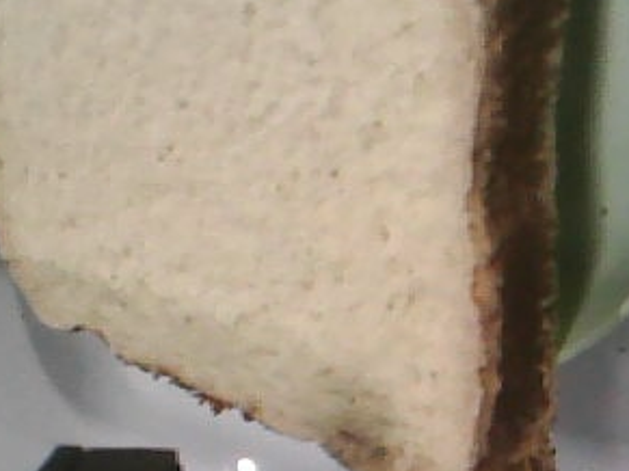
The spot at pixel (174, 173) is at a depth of nineteen centimetres.
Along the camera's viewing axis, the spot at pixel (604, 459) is eighteen centimetres out.
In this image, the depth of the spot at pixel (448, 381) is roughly fifteen centimetres.
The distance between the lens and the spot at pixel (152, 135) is nineteen centimetres.
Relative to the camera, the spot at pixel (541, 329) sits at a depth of fifteen centimetres.
